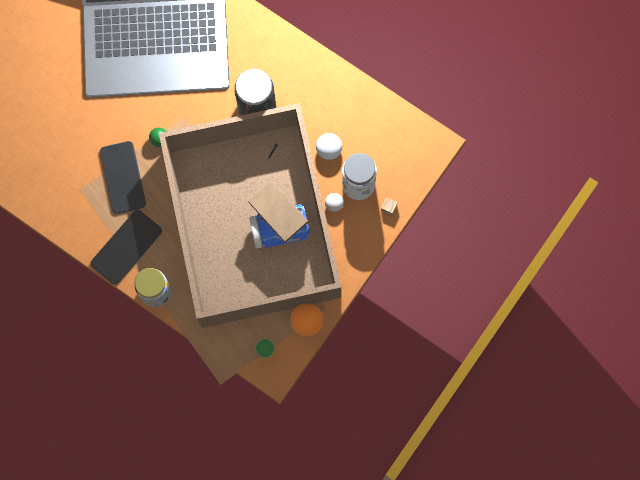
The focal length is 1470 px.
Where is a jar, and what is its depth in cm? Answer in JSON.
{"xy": [152, 287], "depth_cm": 300.2}
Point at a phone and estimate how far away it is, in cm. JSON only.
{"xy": [126, 247], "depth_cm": 312.2}
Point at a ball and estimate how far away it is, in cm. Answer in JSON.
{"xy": [328, 146], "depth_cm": 311.7}
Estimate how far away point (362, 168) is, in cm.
302.4
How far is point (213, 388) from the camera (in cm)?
390.9
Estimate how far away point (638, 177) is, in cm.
402.1
